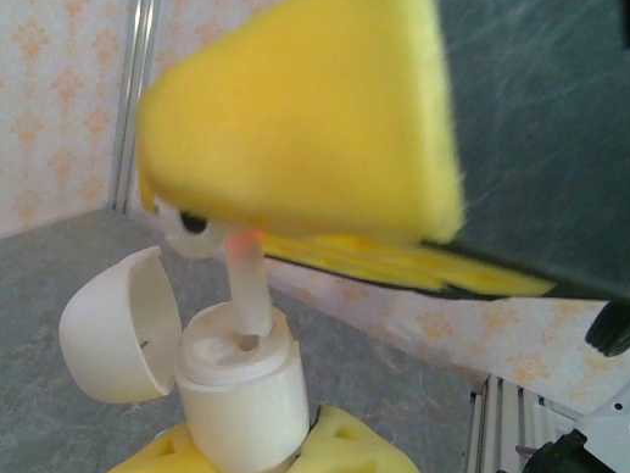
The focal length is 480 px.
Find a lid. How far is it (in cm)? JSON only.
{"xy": [121, 326], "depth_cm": 6.9}
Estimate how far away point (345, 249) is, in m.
0.068
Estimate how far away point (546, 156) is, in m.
0.055
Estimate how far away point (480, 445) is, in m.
0.589
